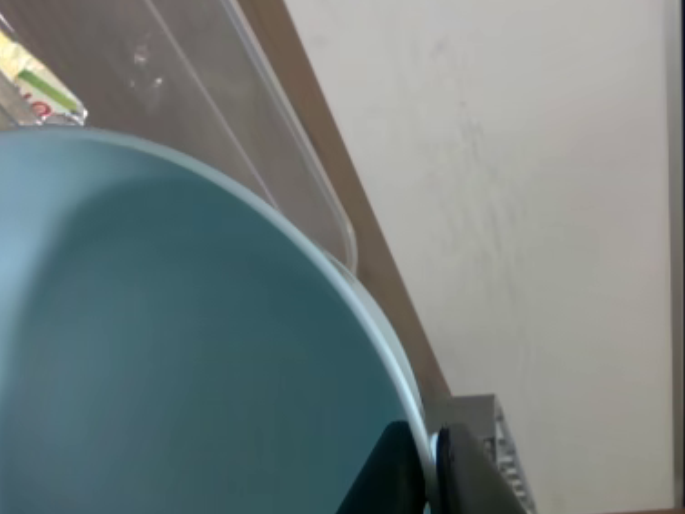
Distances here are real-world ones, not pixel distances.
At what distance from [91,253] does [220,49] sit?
17.4 centimetres

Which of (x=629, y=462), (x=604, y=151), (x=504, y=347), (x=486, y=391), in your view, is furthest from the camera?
(x=629, y=462)

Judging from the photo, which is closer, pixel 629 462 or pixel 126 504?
pixel 126 504

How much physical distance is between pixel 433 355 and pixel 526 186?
331mm

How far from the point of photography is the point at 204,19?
0.881ft

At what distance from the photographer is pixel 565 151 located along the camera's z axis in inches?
24.83

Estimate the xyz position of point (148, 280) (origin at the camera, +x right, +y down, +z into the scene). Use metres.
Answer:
(-0.040, 0.005, 0.131)

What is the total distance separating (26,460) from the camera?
0.463ft

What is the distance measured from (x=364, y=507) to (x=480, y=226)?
67.9 cm

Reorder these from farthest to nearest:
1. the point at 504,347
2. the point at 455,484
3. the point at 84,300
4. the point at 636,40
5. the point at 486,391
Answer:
the point at 486,391, the point at 504,347, the point at 636,40, the point at 84,300, the point at 455,484

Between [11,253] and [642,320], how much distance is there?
833 mm

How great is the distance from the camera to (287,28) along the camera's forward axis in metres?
0.58

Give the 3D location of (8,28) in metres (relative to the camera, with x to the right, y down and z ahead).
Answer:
(-0.143, -0.100, 0.275)

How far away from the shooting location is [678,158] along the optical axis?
61.8 centimetres

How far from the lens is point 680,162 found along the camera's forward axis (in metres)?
0.62

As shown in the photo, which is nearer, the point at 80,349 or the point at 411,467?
the point at 411,467

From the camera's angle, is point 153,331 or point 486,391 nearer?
point 153,331

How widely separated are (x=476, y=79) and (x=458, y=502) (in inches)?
22.87

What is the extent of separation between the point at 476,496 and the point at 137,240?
0.09 metres

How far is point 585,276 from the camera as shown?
2.461 ft

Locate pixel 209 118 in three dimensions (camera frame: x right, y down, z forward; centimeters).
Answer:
(-6.4, -6.9, 30.4)

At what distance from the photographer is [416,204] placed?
71.1 cm

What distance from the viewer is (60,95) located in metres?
0.26
